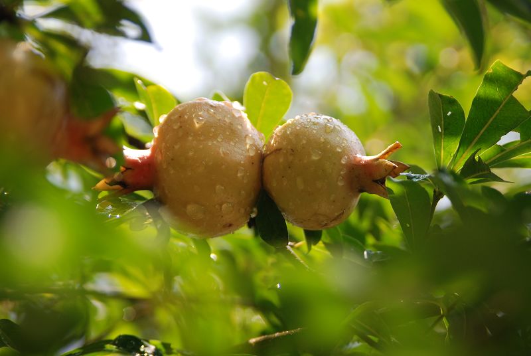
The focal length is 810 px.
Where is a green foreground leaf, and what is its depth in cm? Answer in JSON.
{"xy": [266, 101], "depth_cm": 40.7}
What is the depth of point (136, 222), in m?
0.367
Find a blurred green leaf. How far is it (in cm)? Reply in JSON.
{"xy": [445, 126], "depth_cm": 36.9}
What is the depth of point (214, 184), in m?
0.353
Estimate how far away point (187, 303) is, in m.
0.441
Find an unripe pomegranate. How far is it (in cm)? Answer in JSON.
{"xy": [199, 167], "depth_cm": 35.2}
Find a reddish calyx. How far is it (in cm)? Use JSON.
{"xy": [86, 141], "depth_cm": 29.3}
